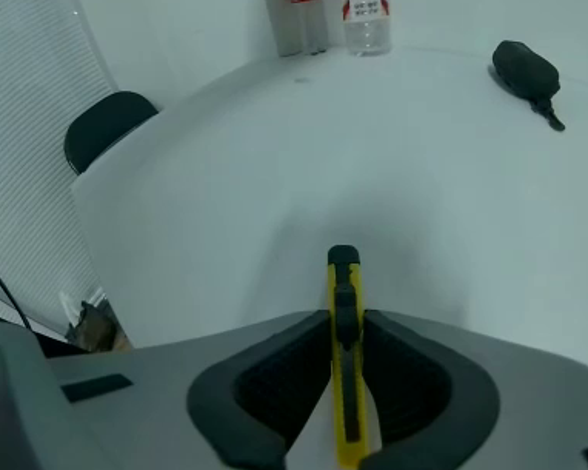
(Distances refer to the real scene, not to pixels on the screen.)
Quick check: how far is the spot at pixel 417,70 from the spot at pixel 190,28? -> about 32.5 inches
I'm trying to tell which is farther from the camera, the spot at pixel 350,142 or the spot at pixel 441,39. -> the spot at pixel 441,39
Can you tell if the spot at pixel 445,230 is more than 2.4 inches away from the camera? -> yes
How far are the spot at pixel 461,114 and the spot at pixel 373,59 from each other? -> about 10.4 inches
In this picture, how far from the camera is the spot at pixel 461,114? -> about 8.0 inches
